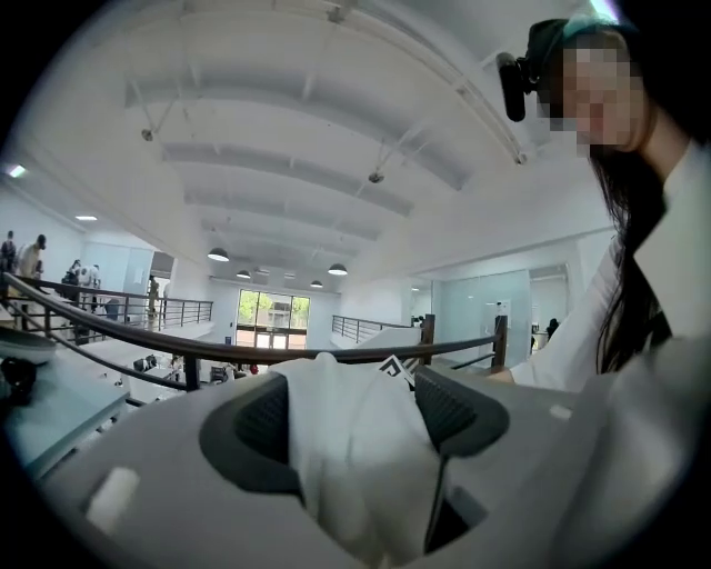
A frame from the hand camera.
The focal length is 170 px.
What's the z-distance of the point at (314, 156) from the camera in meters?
2.48 meters
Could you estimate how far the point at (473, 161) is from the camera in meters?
2.03 meters
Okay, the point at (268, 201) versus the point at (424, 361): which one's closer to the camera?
the point at (424, 361)
